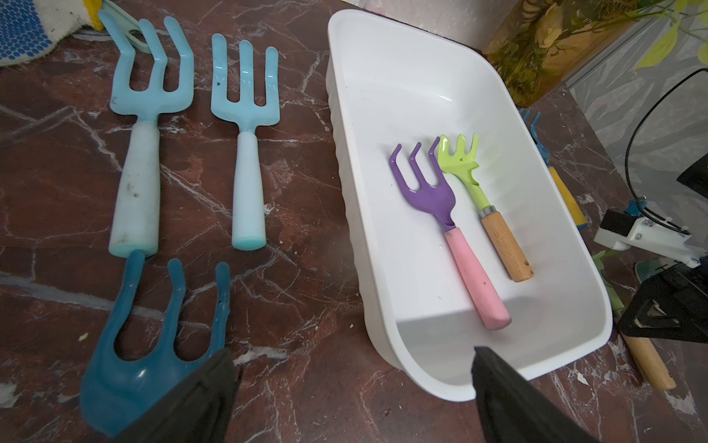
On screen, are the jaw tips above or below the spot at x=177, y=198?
below

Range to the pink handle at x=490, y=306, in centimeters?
24.5

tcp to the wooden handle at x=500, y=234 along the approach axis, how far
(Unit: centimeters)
19.4

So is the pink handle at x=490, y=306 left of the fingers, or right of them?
right

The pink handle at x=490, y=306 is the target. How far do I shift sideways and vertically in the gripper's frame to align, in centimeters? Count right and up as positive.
(13.6, -9.4)

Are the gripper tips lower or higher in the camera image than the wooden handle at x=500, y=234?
lower

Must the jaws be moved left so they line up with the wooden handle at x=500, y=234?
no

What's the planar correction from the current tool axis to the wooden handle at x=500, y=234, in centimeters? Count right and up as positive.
(17.6, -6.0)

